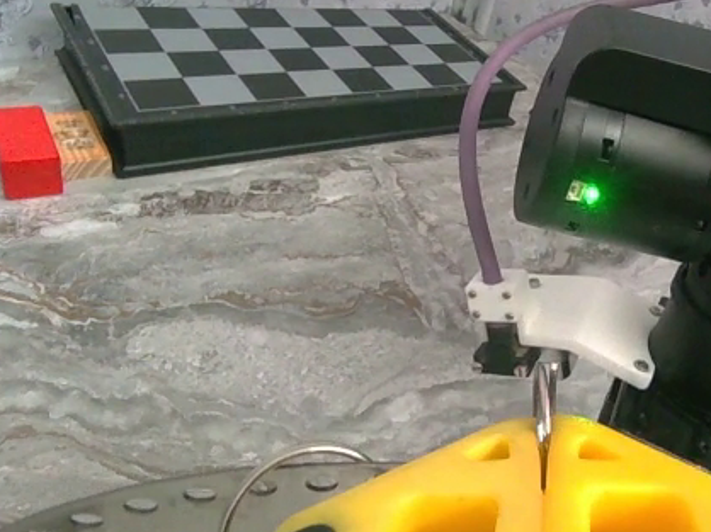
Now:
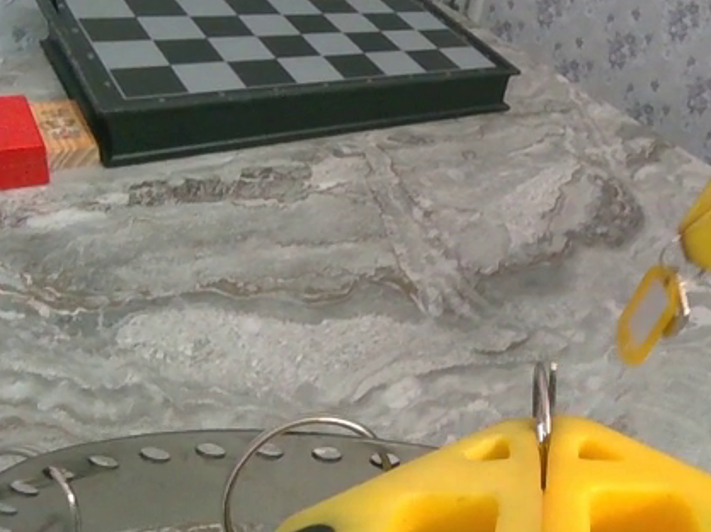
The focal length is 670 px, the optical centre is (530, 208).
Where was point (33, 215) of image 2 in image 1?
[46, 224]
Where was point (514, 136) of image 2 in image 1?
[519, 151]
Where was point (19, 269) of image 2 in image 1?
[33, 278]
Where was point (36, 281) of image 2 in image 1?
[49, 290]
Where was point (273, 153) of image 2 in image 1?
[281, 166]
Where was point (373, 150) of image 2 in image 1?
[379, 163]
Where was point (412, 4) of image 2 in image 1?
[420, 18]
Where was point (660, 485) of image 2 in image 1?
on the gripper
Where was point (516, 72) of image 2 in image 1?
[521, 87]
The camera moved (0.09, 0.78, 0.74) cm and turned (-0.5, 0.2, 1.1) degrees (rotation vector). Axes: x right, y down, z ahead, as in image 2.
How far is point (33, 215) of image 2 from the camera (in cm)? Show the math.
In image 1: (46, 224)
Lens distortion: too large to triangulate
Depth by eye ~ 38.6 cm
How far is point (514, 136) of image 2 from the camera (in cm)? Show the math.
In image 1: (519, 151)
Lens distortion: small
With the camera's turn undone = (519, 151) rotated by (0.5, -0.2, -1.1) degrees = (516, 145)
Disparity in y = 145 - 136 = 9 px, too small to triangulate
Depth by eye ~ 62.5 cm
